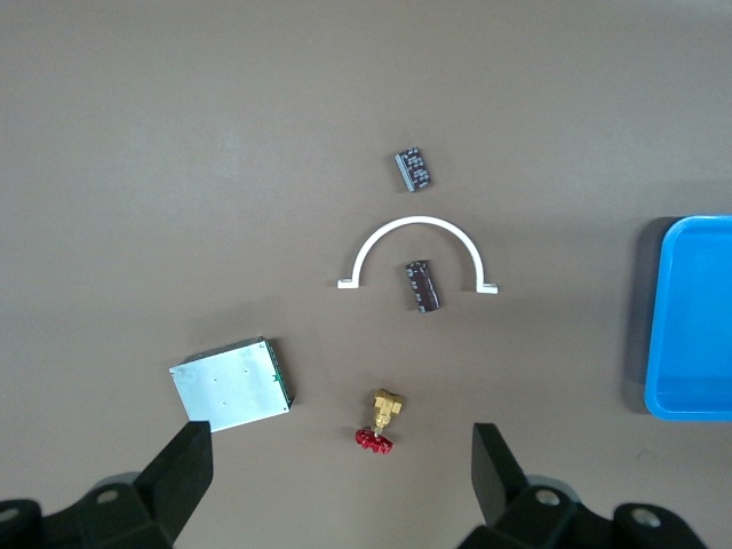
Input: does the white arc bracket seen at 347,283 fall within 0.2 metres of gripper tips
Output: No
